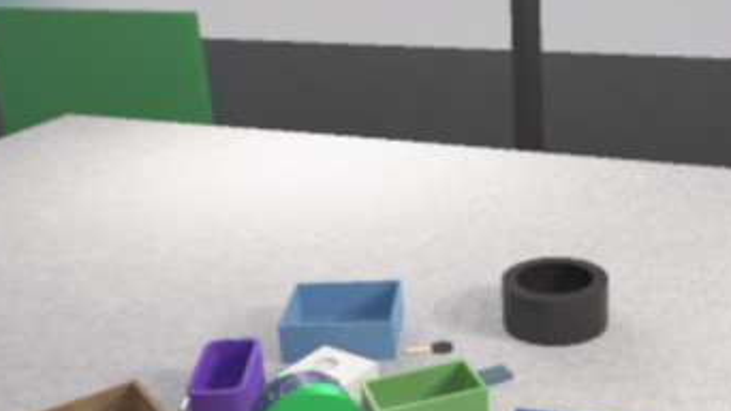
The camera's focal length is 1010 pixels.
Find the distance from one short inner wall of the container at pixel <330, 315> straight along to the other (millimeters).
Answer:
approx. 104 mm
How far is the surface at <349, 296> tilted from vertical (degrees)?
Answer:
approx. 0°
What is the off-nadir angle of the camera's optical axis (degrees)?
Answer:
approx. 70°
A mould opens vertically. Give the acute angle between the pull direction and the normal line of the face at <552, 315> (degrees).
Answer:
approx. 90°
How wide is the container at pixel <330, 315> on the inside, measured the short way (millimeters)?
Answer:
approx. 92 mm
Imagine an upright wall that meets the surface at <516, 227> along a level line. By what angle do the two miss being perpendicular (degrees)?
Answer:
approx. 0°
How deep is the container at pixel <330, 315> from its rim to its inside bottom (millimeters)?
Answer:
approx. 38 mm
